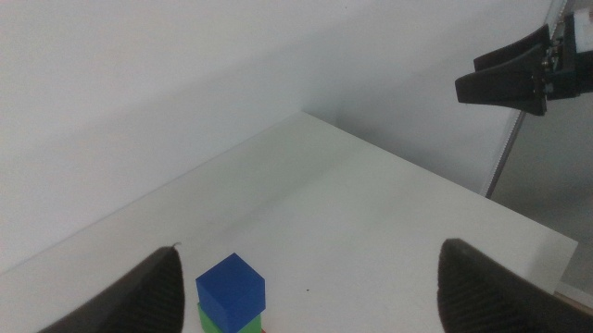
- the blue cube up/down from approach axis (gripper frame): 20cm down.
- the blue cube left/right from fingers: 7cm left.
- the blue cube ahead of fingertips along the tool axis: 25cm.
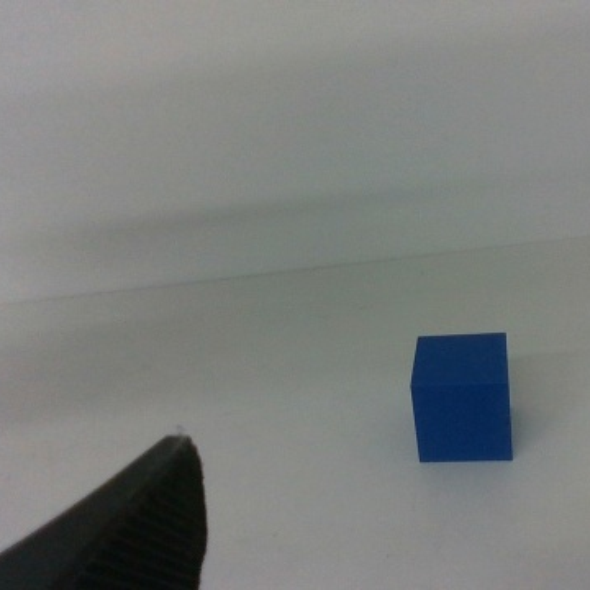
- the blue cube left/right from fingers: 3cm right.
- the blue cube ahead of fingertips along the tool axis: 23cm.
